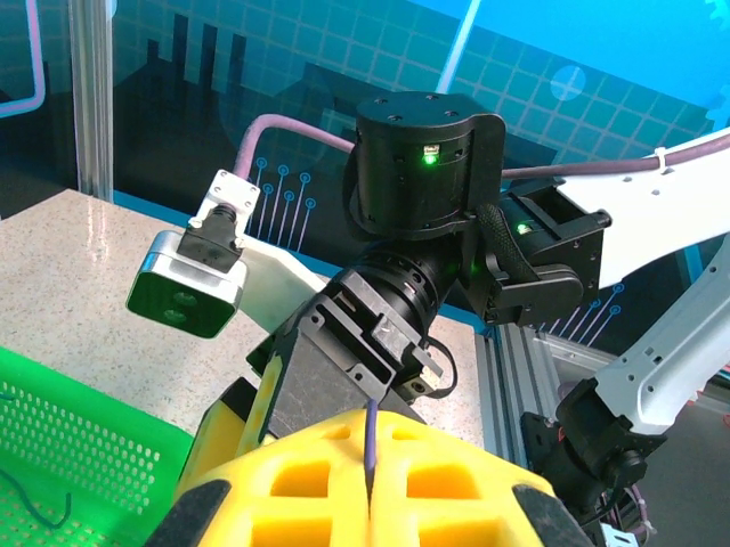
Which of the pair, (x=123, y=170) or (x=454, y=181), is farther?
(x=123, y=170)

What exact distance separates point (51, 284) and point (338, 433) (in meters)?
0.594

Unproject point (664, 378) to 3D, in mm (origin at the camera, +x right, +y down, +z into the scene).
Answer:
(264, 93, 387)

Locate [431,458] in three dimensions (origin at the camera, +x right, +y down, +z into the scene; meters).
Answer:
(0.011, 0.030, 0.071)

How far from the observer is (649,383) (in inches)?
15.53

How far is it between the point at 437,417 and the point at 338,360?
42.5cm

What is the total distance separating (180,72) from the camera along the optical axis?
0.650 m

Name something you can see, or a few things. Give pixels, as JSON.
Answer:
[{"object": "thin dark blue cable", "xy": [370, 439]}]

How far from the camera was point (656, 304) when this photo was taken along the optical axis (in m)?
0.711

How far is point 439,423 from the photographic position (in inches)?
21.14

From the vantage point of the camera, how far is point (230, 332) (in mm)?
561

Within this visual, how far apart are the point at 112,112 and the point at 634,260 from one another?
0.749 meters

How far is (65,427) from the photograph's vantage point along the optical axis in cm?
33.5

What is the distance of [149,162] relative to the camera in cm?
73.4

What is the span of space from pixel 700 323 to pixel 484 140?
0.296 m

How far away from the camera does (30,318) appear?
0.488m

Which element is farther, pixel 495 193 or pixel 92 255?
pixel 92 255

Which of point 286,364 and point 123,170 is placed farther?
point 123,170
